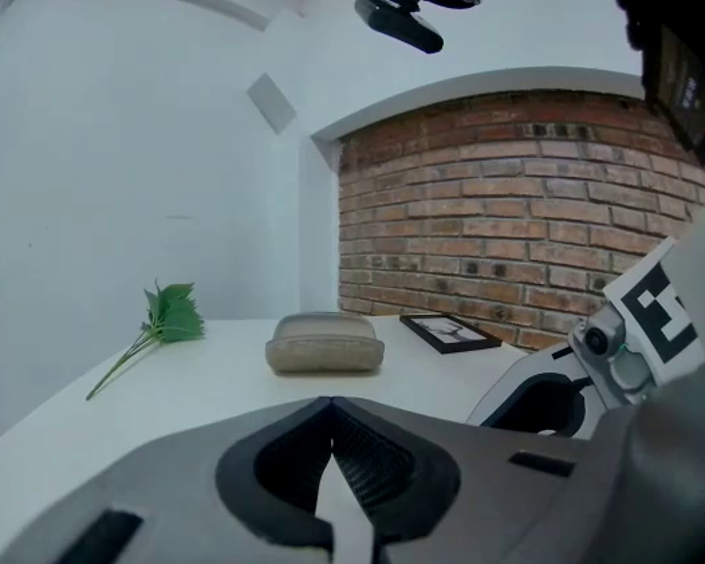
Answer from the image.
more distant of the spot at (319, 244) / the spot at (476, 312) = spot at (319, 244)
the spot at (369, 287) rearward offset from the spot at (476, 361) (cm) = 47.5
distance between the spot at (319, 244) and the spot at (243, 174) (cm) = 40.3
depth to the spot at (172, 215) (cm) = 47.7
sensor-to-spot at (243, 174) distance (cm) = 65.4
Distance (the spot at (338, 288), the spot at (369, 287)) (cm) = 16.3
